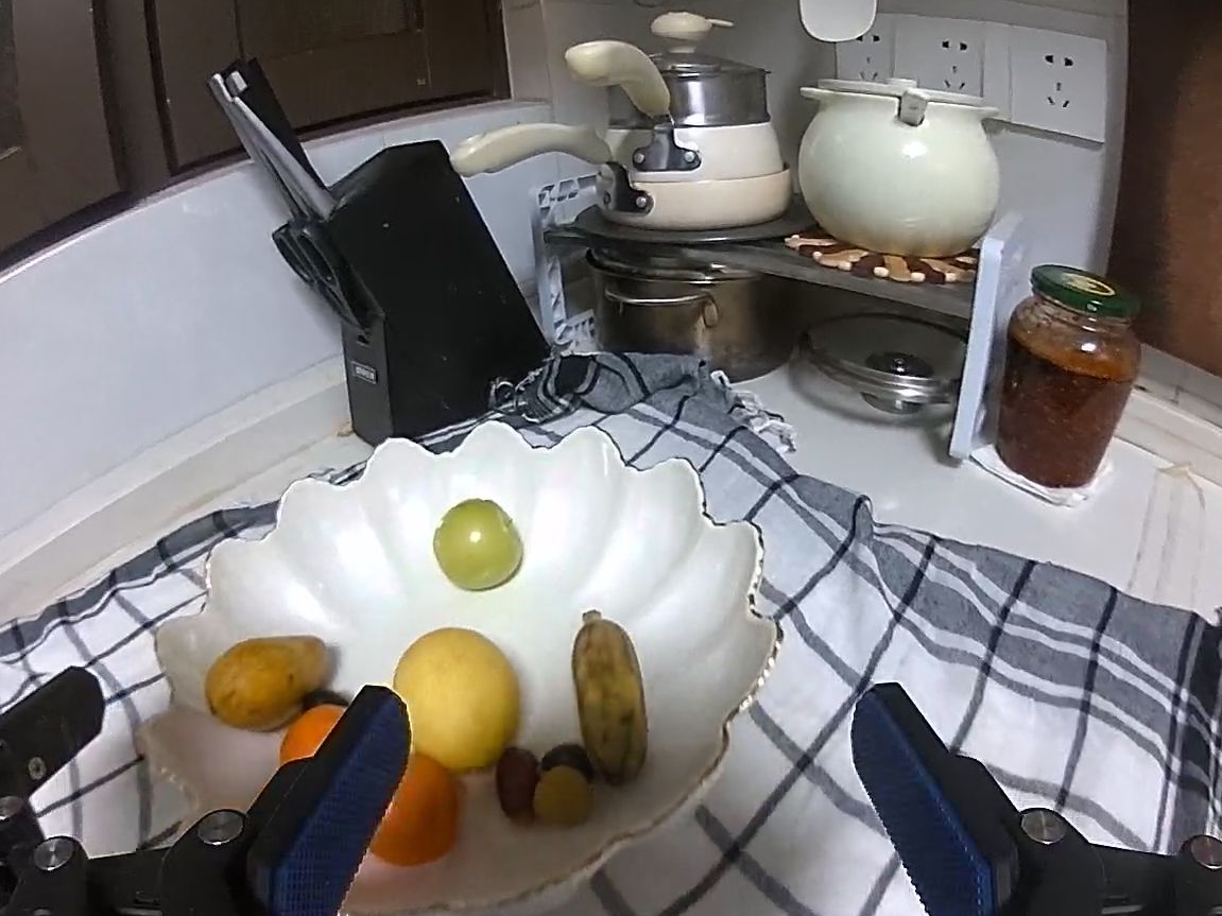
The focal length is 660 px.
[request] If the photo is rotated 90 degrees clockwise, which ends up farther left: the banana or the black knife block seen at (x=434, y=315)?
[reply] the banana
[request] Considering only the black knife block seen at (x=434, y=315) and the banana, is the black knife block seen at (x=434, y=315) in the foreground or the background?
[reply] the background
